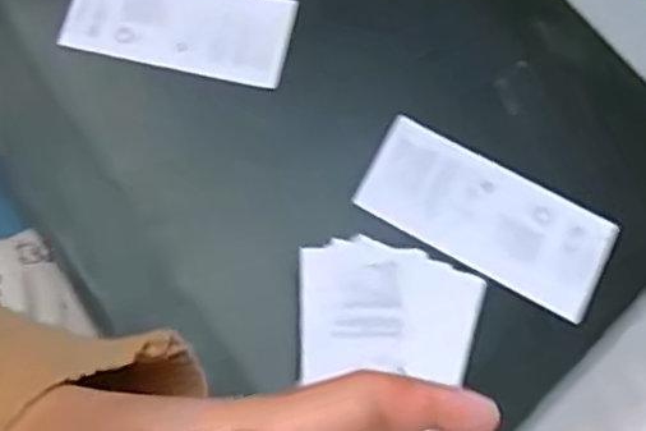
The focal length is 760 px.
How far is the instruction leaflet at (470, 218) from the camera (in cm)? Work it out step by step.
Edges: (373, 160), (600, 277)
Real span: about 12.9 cm
Apparent span = sqrt((600 - 373)^2 + (277 - 160)^2) = 255 px
Distance from the camera = focal length * real span / apparent span = 760 * 12.9 / 255 = 38.4 cm
